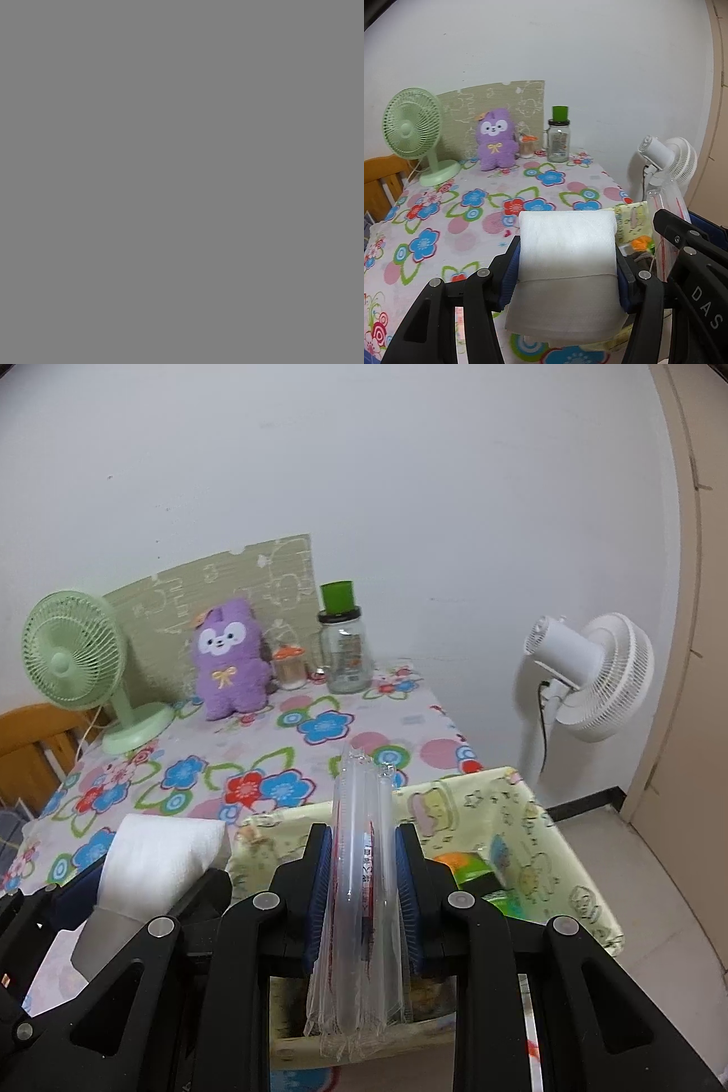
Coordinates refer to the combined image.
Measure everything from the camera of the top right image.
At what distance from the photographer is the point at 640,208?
22.5cm

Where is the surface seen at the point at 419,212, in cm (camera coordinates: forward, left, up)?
(36.8, 34.2, -7.3)

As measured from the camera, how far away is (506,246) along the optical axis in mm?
288

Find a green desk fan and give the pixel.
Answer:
(414,134)

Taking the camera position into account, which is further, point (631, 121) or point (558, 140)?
point (631, 121)

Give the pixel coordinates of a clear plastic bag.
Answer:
(668,202)

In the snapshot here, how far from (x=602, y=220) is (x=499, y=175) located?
0.45 m

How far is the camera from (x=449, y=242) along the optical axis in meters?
0.29

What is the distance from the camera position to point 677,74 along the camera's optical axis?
578mm

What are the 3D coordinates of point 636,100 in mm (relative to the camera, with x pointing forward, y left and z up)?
(648, -401, 382)

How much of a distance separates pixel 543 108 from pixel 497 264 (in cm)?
63.1

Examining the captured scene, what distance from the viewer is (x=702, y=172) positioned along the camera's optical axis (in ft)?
2.62

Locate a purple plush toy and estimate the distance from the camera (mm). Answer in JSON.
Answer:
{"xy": [496, 139], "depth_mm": 530}

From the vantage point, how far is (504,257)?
8.8 cm

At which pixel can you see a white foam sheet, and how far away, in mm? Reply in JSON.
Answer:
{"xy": [566, 246], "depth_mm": 95}

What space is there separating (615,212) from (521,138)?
1.520 ft

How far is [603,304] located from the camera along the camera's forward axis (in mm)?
66

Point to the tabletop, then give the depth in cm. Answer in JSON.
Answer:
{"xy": [482, 212], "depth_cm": 36.8}

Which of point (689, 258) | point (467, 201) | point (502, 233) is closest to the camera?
point (689, 258)

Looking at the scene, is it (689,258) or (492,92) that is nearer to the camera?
(689,258)

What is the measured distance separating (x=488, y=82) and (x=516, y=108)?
15.4 cm

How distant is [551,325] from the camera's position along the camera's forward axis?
0.208ft
